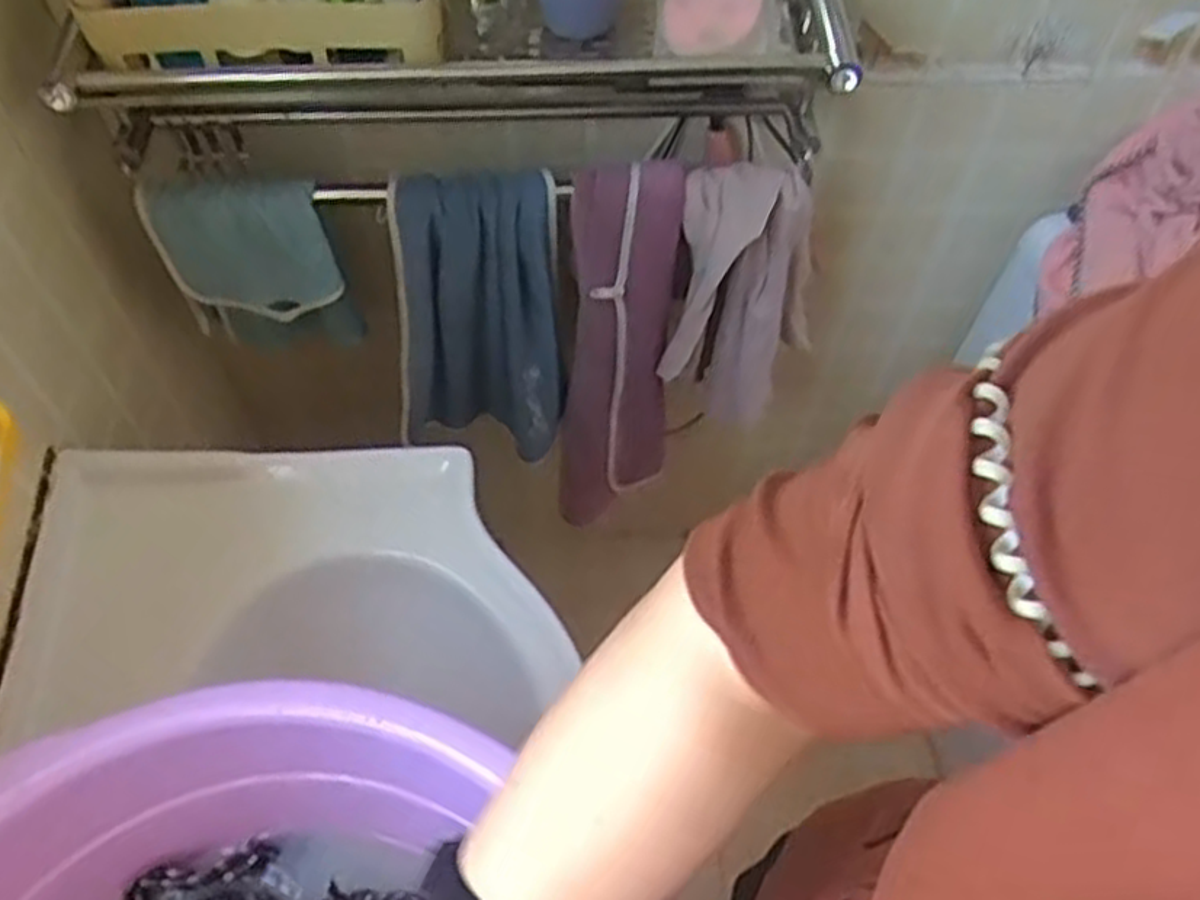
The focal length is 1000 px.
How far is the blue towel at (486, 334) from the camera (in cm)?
93.4
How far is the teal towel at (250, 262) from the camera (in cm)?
89.3
